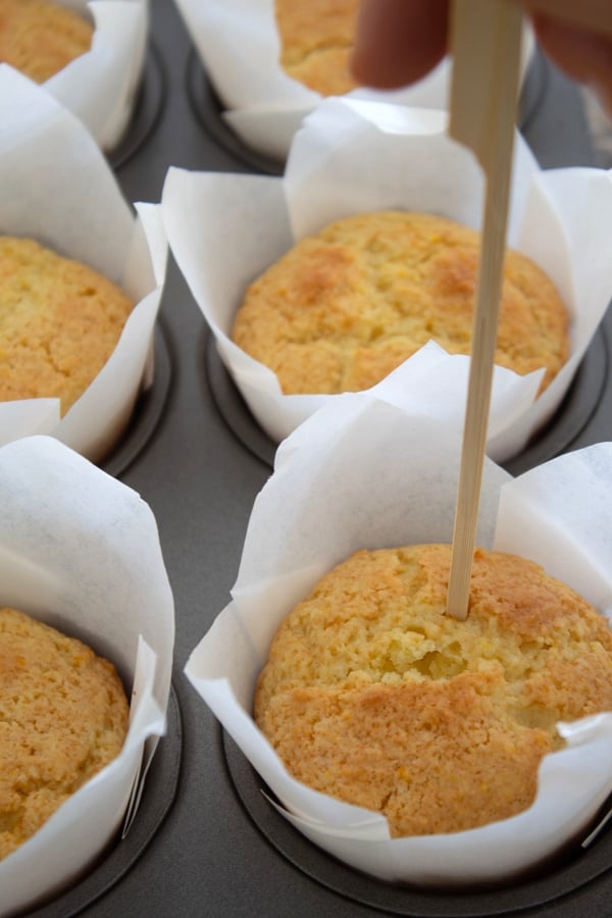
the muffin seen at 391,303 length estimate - 6.5 cm
